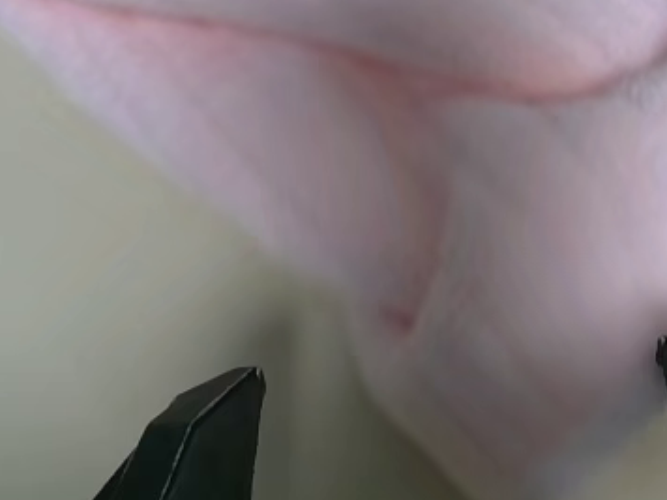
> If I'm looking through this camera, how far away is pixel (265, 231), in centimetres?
16.9
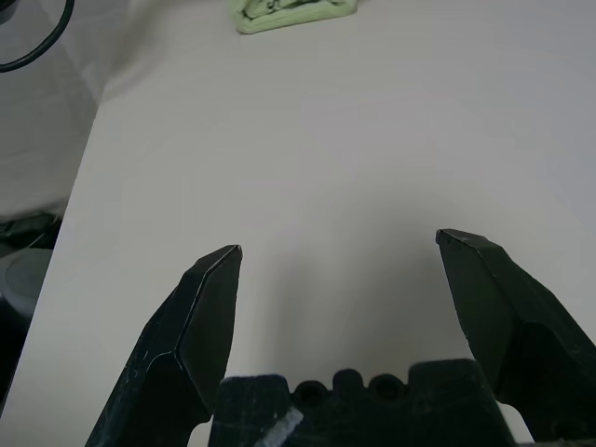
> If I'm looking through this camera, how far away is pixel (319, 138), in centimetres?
26.0
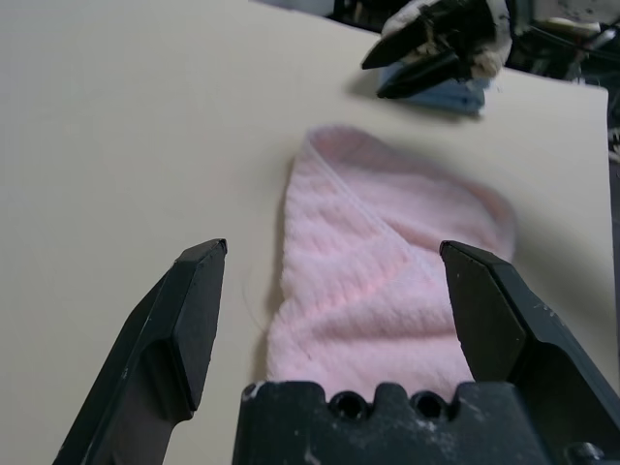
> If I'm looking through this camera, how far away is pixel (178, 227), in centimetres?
31.9
